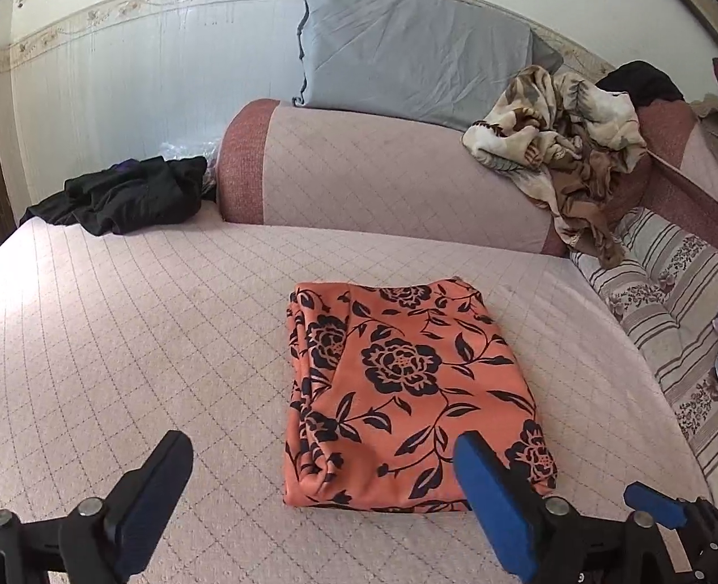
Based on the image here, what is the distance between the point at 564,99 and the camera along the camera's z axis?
2.098 ft

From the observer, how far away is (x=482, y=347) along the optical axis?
347mm

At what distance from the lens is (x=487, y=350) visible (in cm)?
34.3

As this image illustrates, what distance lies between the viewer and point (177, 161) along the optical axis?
58.5 centimetres

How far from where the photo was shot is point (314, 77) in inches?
25.35

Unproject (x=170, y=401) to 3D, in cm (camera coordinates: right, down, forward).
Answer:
(-18.1, 10.2, 28.6)

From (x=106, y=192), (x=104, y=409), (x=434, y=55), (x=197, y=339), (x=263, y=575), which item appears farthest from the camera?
(x=434, y=55)

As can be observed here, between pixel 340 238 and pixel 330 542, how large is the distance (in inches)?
19.45

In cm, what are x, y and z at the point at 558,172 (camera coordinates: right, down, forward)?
(46.3, -28.8, 67.6)

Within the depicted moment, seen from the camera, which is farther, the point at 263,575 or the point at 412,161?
the point at 412,161

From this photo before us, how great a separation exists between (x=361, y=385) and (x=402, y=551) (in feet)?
0.472

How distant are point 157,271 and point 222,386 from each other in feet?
0.824

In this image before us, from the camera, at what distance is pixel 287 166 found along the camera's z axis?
2.012 feet

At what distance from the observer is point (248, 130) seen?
0.617 m

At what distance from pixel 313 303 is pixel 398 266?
0.240 m

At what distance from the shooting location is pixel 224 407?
11.59 inches

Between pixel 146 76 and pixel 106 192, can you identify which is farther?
pixel 146 76

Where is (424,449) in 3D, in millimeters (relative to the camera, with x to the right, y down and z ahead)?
(53, 119, 245)

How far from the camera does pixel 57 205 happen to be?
0.550m

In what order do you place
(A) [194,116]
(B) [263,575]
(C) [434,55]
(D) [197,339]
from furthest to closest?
(A) [194,116]
(C) [434,55]
(D) [197,339]
(B) [263,575]

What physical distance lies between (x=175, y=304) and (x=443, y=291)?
0.343 meters

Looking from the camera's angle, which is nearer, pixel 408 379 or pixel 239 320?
pixel 408 379

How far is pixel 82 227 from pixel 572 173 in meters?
1.041
